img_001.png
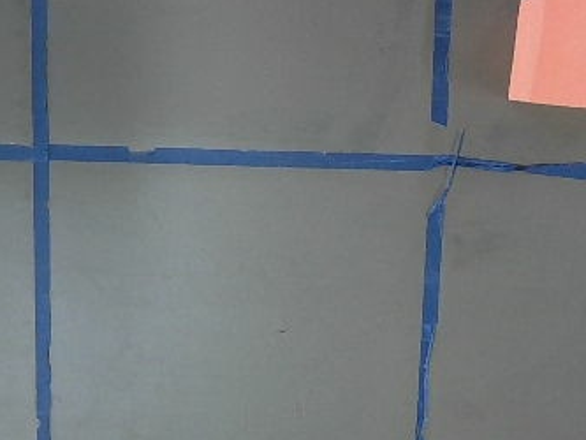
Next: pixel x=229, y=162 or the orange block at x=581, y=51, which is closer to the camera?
the orange block at x=581, y=51
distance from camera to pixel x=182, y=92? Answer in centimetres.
about 49.3 cm
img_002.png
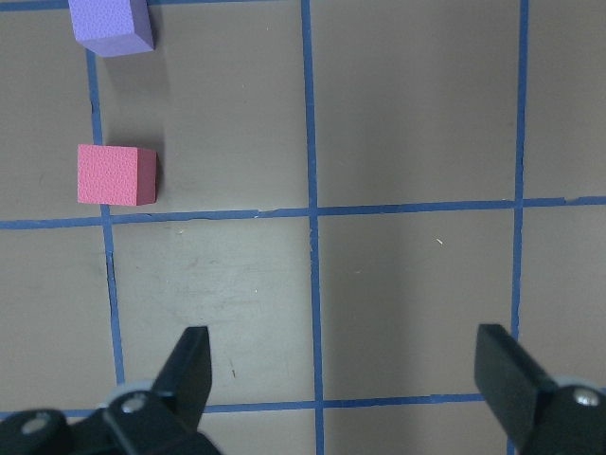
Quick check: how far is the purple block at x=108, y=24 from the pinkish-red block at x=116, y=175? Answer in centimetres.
about 14.6 cm
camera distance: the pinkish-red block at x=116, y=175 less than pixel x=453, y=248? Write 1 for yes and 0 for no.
1
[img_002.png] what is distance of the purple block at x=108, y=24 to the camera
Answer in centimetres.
about 42.5 cm
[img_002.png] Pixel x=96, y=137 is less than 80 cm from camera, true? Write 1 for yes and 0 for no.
1
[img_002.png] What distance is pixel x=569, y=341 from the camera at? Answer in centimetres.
about 54.4 cm
